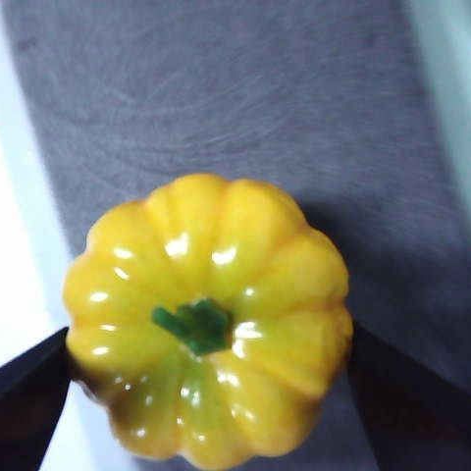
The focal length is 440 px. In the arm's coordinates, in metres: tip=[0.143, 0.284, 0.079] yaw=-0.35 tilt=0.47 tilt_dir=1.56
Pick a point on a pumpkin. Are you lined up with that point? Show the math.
Pumpkin: pixel (205, 318)
Spot straight below the gripper: (211, 340)
Gap right in the picture ≈ 0.004 m
Gap up in the picture ≈ 0.010 m
Picture right, in the arm's axes = (cos(yaw), sin(yaw)) = (cos(-0.35), sin(-0.35)) = (0.939, -0.343)
Picture up, in the arm's axes = (-sin(yaw), cos(yaw)) = (0.343, 0.939)
Move = gap right × picture right + gap up × picture up = 0.004 × (0.939, -0.343) + 0.010 × (0.343, 0.939) = (0.007, 0.008) m
Goal = tip + move = (0.143, 0.284) + (0.007, 0.008) = (0.150, 0.292) m
Distance to move = √(0.007² + 0.008²) = 0.011 m
Lined up (within 0.02 m)? 0.011 < 0.02, so yes
